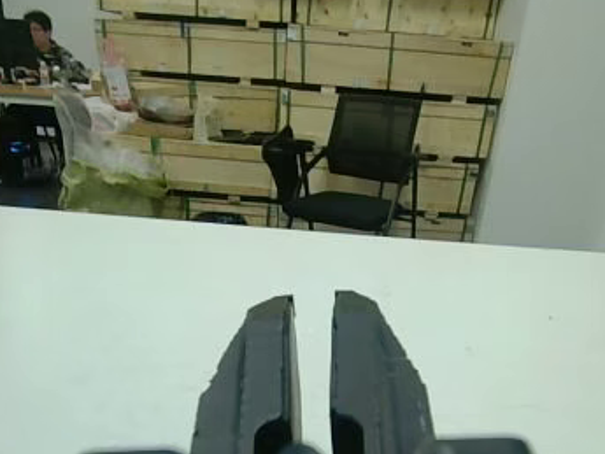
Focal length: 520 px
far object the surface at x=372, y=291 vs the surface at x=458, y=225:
the surface at x=458, y=225
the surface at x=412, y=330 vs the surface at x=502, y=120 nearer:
the surface at x=412, y=330
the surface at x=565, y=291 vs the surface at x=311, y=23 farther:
the surface at x=311, y=23
